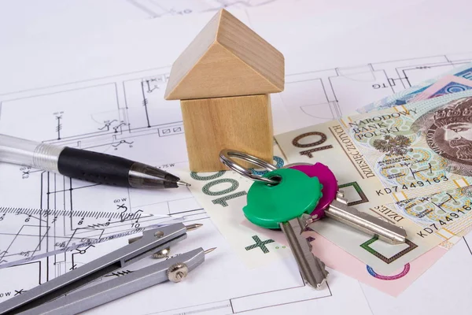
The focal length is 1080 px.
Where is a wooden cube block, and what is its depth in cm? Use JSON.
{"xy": [226, 129], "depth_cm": 47.0}
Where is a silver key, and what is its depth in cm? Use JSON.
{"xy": [365, 221], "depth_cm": 43.3}
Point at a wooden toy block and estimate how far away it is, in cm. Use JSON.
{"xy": [226, 91], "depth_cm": 45.6}
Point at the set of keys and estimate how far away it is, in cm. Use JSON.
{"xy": [303, 208], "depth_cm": 43.5}
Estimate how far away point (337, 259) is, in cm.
42.8
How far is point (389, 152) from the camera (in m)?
0.48
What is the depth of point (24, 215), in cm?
47.2
